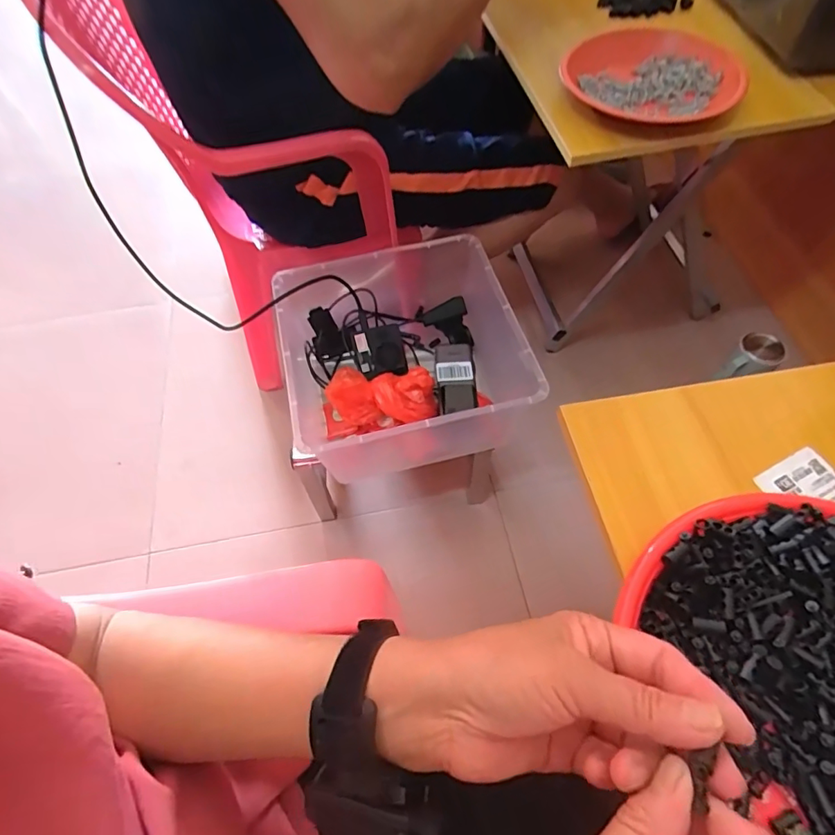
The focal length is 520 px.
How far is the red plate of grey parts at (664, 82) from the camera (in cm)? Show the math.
Edges: (559, 69), (747, 83)
Real size ~ 22.0 cm
Apparent size = sqrt((747 - 559)**2 + (83 - 69)**2) = 189 px
Depth = focal length * real size / apparent size = 520 * 22.0 / 189 = 60.5 cm
